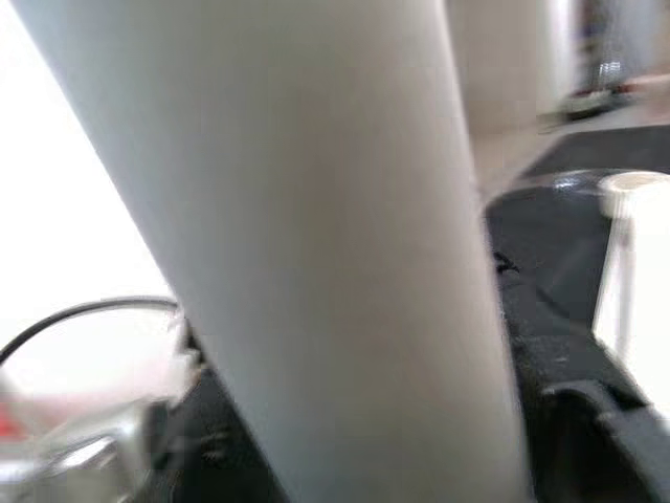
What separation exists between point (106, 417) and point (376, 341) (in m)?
0.202

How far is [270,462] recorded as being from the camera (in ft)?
0.203

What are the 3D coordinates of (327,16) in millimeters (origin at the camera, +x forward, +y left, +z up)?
(40, 1, 22)

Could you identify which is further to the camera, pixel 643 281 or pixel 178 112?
pixel 643 281

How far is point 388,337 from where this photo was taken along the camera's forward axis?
2.16 inches

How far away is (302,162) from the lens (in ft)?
0.147

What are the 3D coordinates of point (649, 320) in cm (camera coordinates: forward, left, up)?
(28.3, -20.8, -4.8)

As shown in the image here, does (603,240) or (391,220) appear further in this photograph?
(603,240)

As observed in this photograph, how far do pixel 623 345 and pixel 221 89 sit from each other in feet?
1.048

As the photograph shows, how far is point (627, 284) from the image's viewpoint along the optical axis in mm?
329

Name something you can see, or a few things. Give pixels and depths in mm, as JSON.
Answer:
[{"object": "leg", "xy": [314, 231], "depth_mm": 48}]

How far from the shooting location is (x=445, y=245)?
0.172 feet

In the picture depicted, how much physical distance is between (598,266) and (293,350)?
17.15 inches

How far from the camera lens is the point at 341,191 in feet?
0.153

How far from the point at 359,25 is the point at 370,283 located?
1.09 inches

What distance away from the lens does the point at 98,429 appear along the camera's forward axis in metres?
0.195

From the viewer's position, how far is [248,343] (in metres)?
0.056
